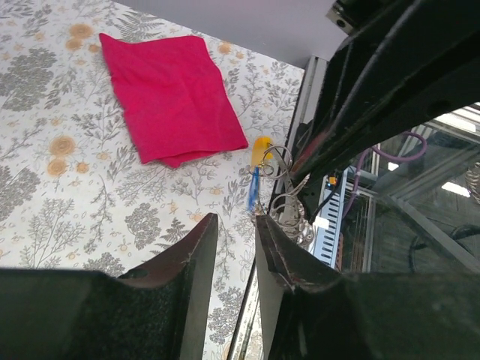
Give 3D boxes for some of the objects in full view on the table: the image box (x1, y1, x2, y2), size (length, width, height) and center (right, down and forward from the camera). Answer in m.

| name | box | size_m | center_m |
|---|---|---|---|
| red cloth | [100, 34, 248, 168] | [0.293, 0.204, 0.032] | [-0.128, -0.165, 0.563] |

